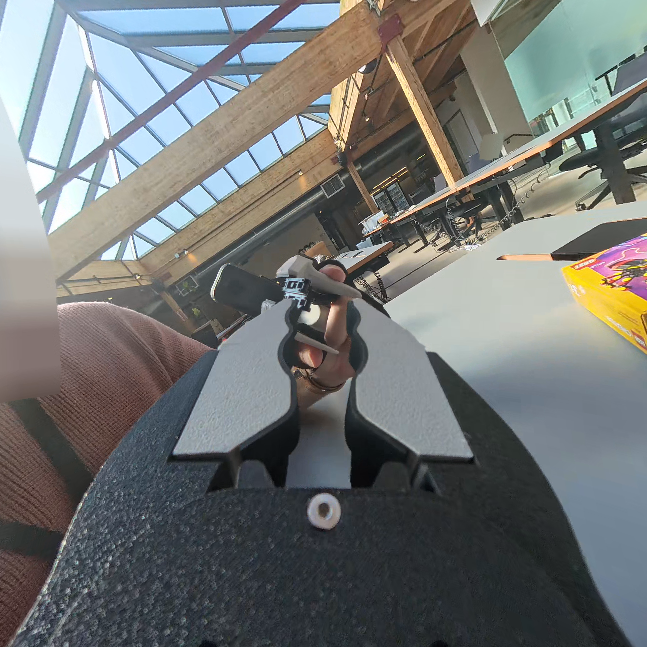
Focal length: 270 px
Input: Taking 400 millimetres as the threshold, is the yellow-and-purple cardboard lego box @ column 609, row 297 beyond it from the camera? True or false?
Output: False
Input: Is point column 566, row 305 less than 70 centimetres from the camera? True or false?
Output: True
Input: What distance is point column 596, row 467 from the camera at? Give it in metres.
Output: Approximately 0.174 metres
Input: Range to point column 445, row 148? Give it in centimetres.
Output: Approximately 402.4 centimetres
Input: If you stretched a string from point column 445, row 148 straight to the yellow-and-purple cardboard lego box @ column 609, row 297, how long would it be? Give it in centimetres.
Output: Approximately 484.0 centimetres
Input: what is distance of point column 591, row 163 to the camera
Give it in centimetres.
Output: Approximately 203.1 centimetres
